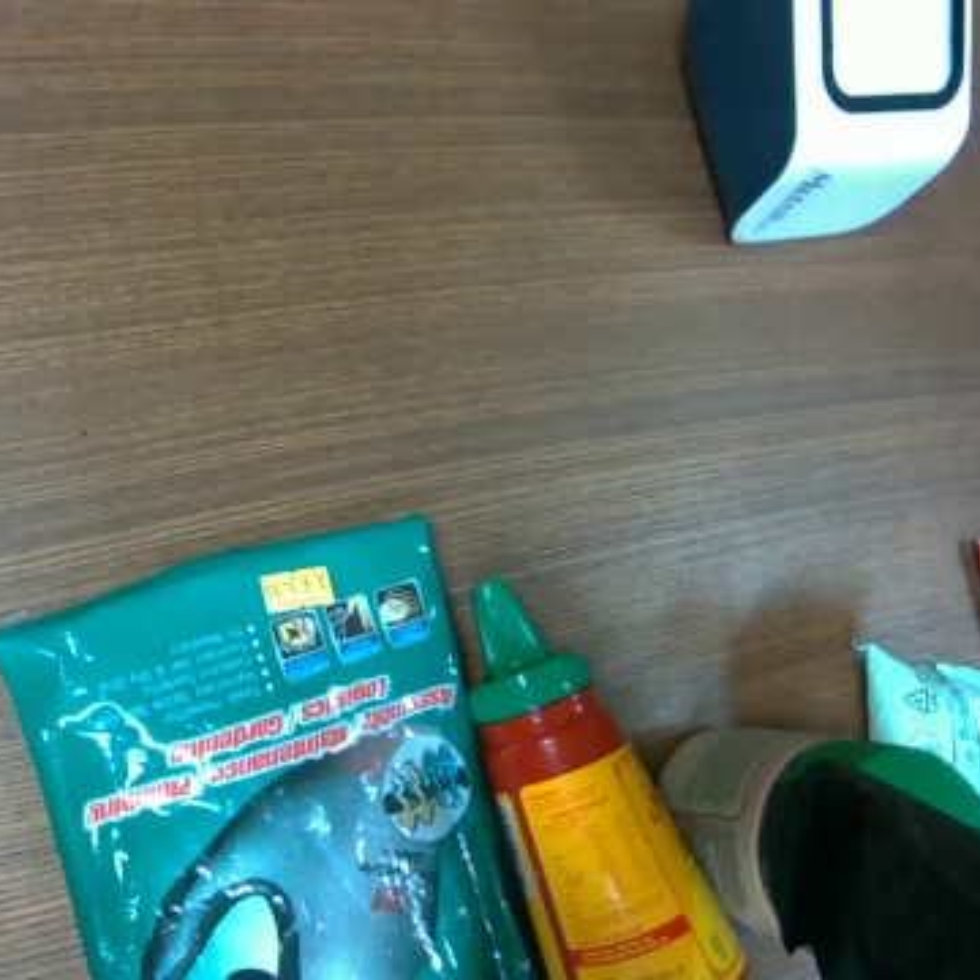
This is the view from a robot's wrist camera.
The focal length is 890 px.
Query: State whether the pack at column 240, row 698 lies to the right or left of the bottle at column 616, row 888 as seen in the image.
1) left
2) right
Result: 1
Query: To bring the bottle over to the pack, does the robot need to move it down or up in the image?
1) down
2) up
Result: 2
